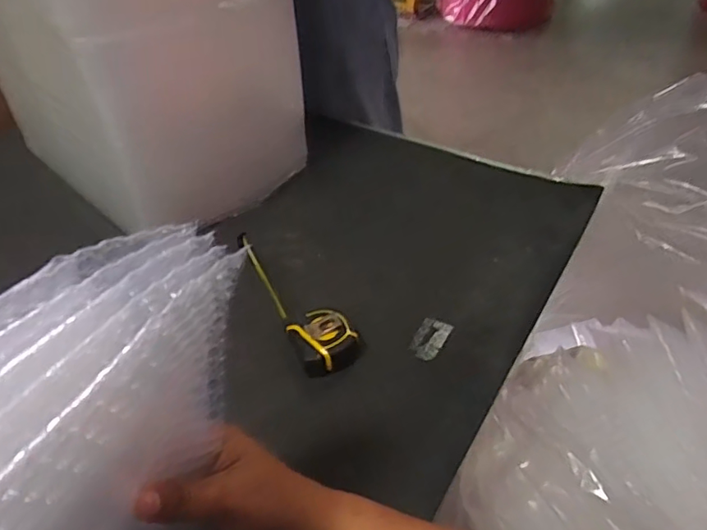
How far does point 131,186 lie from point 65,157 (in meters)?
0.145

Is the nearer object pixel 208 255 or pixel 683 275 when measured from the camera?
pixel 208 255

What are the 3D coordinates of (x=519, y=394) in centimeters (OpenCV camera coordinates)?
(14.4, 11.2, 48.1)

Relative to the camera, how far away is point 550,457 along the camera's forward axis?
0.464 meters

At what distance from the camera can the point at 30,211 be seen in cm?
61.7

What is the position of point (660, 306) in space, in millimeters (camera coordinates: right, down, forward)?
(683, 92, 1240)

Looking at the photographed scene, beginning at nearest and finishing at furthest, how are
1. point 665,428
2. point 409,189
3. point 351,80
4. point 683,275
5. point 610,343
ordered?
1. point 665,428
2. point 610,343
3. point 409,189
4. point 351,80
5. point 683,275

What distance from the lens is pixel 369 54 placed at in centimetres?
83.1

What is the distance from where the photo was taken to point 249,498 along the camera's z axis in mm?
311

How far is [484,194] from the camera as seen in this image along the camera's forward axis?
2.117 feet

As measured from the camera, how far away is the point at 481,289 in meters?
0.578

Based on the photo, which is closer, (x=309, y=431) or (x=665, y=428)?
(x=309, y=431)

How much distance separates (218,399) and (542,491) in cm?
29.2

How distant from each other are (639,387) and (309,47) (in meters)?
0.632

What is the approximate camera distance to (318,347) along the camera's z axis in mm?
470

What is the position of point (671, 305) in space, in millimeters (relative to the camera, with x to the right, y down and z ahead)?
(681, 87, 1194)

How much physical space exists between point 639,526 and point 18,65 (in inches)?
29.56

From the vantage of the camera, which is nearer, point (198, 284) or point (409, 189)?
point (198, 284)

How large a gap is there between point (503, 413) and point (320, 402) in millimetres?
153

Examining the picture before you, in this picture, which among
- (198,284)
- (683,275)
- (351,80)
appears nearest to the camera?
(198,284)

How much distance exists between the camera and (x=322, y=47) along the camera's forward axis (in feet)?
2.694

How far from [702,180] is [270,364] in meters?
0.687

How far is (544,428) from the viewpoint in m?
0.470
